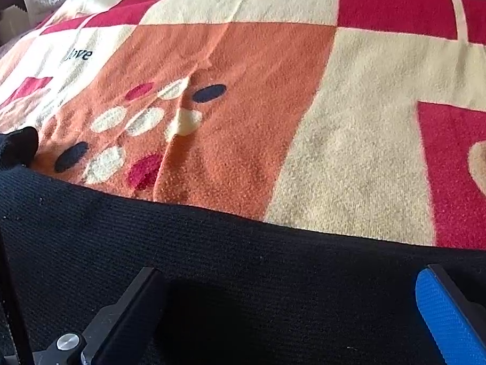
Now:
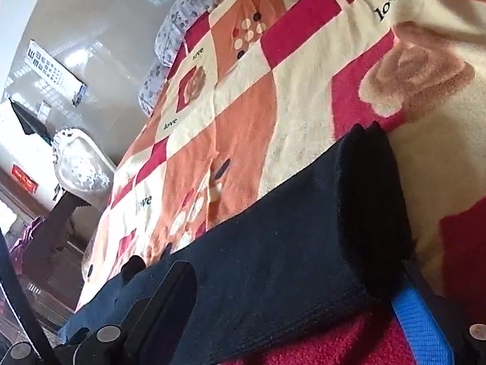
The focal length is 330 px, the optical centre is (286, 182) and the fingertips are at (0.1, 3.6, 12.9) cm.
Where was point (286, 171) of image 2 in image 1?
[338, 196]
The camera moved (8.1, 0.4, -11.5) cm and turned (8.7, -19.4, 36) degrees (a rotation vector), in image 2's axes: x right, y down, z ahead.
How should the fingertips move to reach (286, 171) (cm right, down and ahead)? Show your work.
Same point in image 1: (338, 196)
Lens distortion: small
With the camera's turn undone = (338, 196) rotated by (-8.7, 19.4, -36) degrees = (472, 173)
Disparity in x = 472 - 286 = 186 px
Pixels from centre = 472 - 286 = 186 px
Depth = (focal length · move right - pixels from centre · move ahead) / disparity = (330 · 8.1 - 186 · (-11.5)) / 186 = (2673 - (-2139)) / 186 = 4812 / 186 = 25.9 cm
Right of the camera = (x - centre x) · depth / focal length = (286 - 286) · 25.9 / 330 = 0.0 cm
Down from the camera = (y - centre y) · depth / focal length = (171 - 182) · 25.9 / 330 = -0.9 cm
From the fingertips = (right, down, depth) - fingertips = (0.0, -0.9, 25.9) - (0.1, 3.6, 12.9) = (-0.1, -4.5, 13.0) cm
Between the fingers? no
